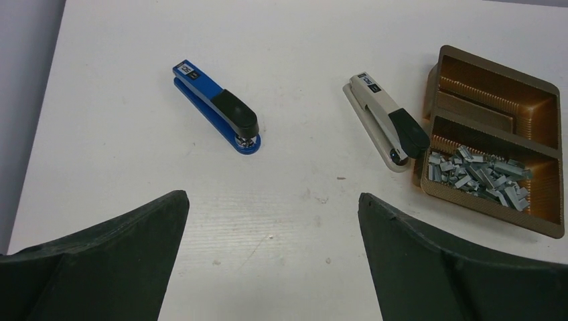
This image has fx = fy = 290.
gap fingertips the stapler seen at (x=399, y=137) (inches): 11.0
